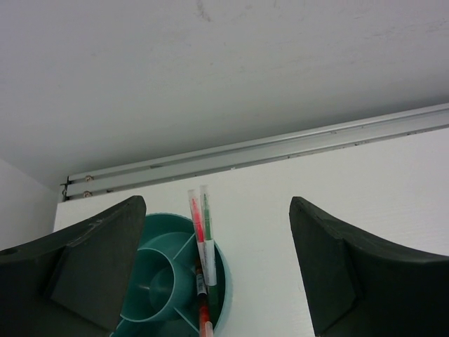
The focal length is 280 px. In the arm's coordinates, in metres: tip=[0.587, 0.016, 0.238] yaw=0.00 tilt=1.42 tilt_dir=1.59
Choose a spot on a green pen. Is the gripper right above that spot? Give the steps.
Green pen: pixel (209, 243)
Where the gripper would land: (245, 276)
Gap right in the image ≈ -0.027 m
Gap up in the image ≈ 0.014 m
Image right, in the arm's axes = (cos(yaw), sin(yaw)) = (cos(0.00), sin(0.00)) = (1.000, 0.000)
Image up, in the arm's axes = (-sin(yaw), cos(yaw)) = (0.000, 1.000)
Move = gap right * image right + gap up * image up = -0.027 * (1.000, 0.000) + 0.014 * (0.000, 1.000) = (-0.027, 0.014) m
Goal = tip + move = (0.587, 0.016) + (-0.027, 0.014) = (0.560, 0.030) m
Distance to move = sqrt((-0.027)^2 + 0.014^2) = 0.030 m
Lined up (within 0.02 m)? 0.030 >= 0.02, so no
